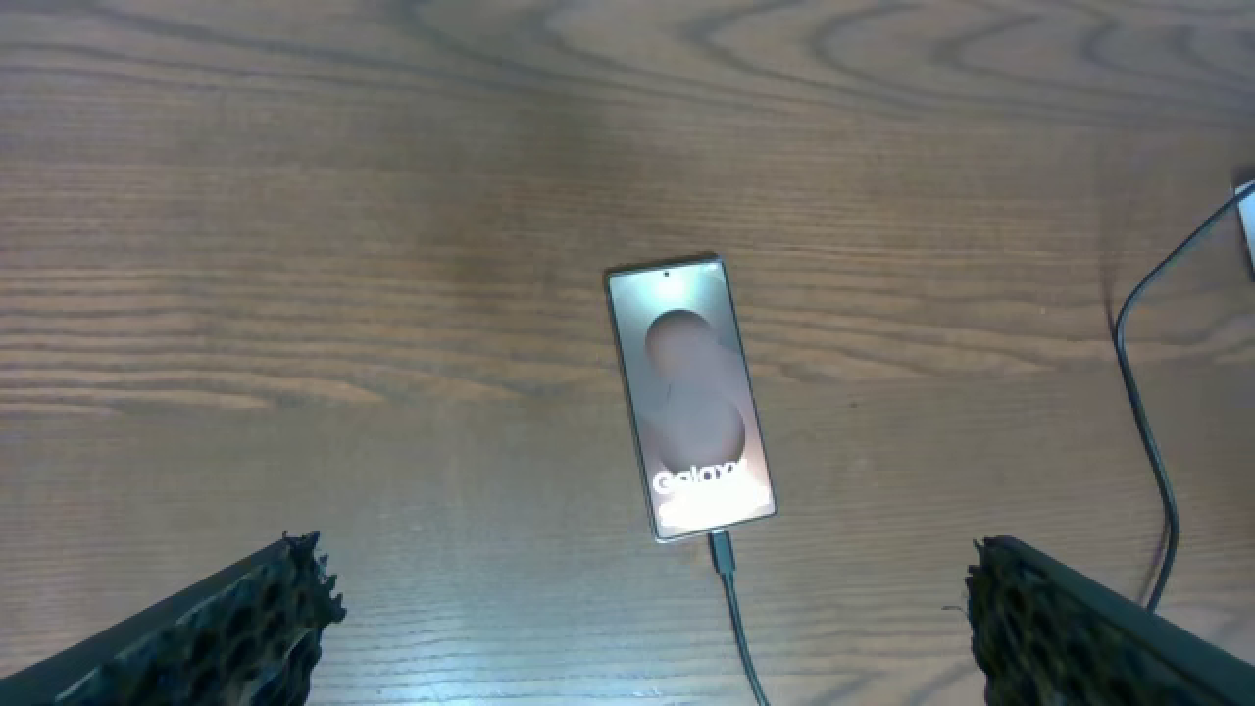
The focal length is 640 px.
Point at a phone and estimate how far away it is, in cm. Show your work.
Pixel: (673, 314)
Endpoints: (660, 263), (717, 528)
Size in pixels = √((717 - 660)² + (528 - 263)²) = 271 px
True size ≈ 16.3 cm
Distance from the camera = focal length · true size / size in pixels = 640 · 16.3 / 271 = 38.5 cm
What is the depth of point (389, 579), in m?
0.34
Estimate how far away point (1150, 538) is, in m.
0.44
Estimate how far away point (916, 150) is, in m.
0.46
